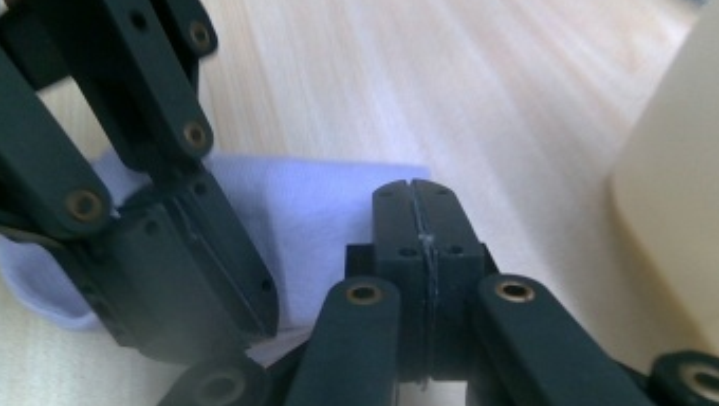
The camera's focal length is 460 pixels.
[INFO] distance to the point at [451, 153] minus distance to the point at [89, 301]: 7 centimeters
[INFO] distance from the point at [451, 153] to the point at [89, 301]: 11 centimeters
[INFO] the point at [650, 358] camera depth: 12 centimeters
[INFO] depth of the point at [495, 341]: 6 centimeters
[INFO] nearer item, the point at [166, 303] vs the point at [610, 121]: the point at [166, 303]
